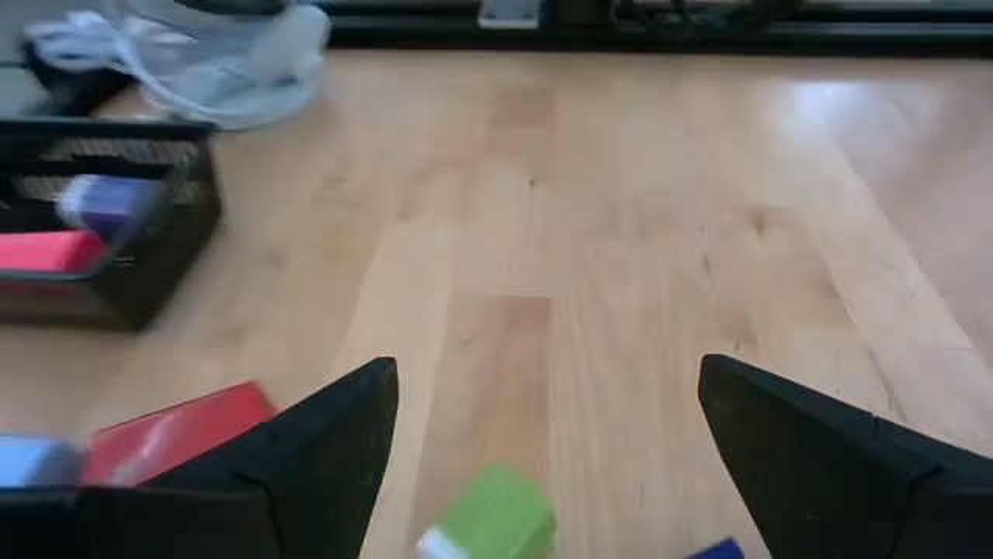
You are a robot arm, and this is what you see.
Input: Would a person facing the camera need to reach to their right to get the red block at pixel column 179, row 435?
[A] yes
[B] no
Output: [A]
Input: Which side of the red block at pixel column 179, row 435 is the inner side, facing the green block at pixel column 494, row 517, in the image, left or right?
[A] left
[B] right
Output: [B]
